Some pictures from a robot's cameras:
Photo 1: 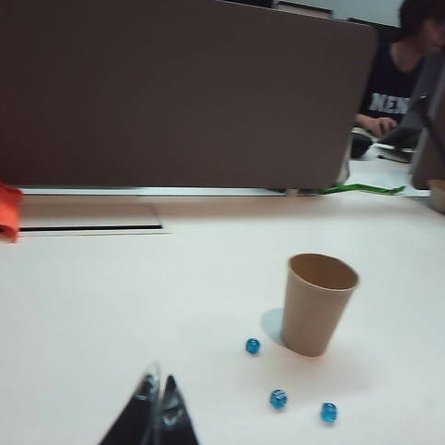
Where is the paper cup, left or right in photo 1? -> right
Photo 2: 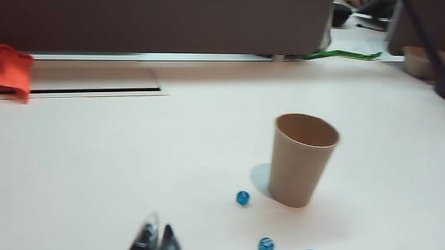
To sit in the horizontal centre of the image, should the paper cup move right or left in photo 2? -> left
